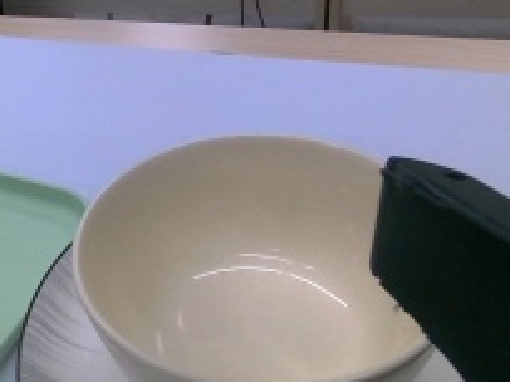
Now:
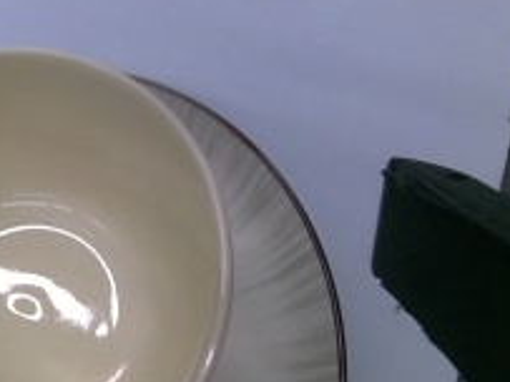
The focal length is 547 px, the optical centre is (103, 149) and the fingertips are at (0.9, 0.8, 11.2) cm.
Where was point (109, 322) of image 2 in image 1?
[335, 334]
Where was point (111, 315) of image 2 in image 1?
[337, 329]
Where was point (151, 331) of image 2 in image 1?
[369, 336]
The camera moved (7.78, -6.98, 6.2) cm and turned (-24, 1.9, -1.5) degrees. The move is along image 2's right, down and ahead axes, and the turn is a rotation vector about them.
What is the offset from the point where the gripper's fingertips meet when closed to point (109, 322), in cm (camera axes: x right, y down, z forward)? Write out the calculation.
Same point in image 1: (335, 334)
Lens distortion: small
Without the rotation = (335, 334) rotated by (24, -1.9, 1.5) degrees = (301, 103)
Parallax in y = 103 - 322 = -219 px
Pixels from centre = 103 - 149 = -46 px
Depth = (focal length × move down - pixels from centre × move ahead) / parallax = (547 × (-6.98) - (-46) × 6.2) / (-219) = (-3818.06 - (-285.2)) / (-219) = -3532.86 / (-219) = 16.1 cm
Right of the camera = (x - centre x) × depth / focal length = (109 - 103) × 16.1 / 547 = 0.2 cm
Down from the camera = (y - centre y) × depth / focal length = (322 - 149) × 16.1 / 547 = 5.1 cm
From the fingertips = (right, down, depth) - fingertips = (0.2, 5.1, 16.1) - (0.9, 0.8, 11.2) = (-0.7, 4.3, 4.9) cm
Between the fingers? no
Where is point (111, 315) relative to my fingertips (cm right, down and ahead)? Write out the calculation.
Same point in image 1: (337, 329)
Lens distortion: small
Without the rotation = (337, 329) rotated by (24, -1.9, 1.5) degrees = (304, 98)
Parallax in y = 98 - 315 = -217 px
Pixels from centre = 98 - 149 = -51 px
Depth = (focal length × move down - pixels from centre × move ahead) / parallax = (547 × (-6.98) - (-51) × 6.2) / (-217) = (-3818.06 - (-316.2)) / (-217) = -3501.86 / (-217) = 16.1 cm
Right of the camera = (x - centre x) × depth / focal length = (111 - 103) × 16.1 / 547 = 0.2 cm
Down from the camera = (y - centre y) × depth / focal length = (315 - 149) × 16.1 / 547 = 4.9 cm
From the fingertips = (right, down, depth) - fingertips = (0.2, 4.9, 16.1) - (0.9, 0.8, 11.2) = (-0.7, 4.1, 4.9) cm
Between the fingers? no
